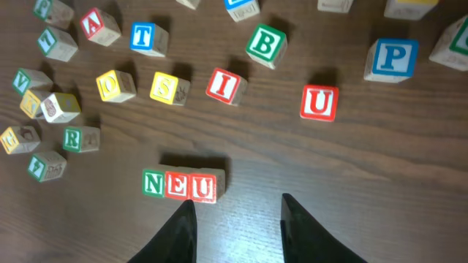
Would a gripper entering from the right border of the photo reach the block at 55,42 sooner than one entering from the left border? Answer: no
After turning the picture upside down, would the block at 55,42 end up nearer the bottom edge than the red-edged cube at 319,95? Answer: yes
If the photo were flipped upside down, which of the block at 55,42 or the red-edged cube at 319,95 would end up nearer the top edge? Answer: the red-edged cube
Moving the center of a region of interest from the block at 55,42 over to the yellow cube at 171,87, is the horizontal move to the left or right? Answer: right
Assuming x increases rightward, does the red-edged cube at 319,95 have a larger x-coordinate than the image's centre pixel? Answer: yes
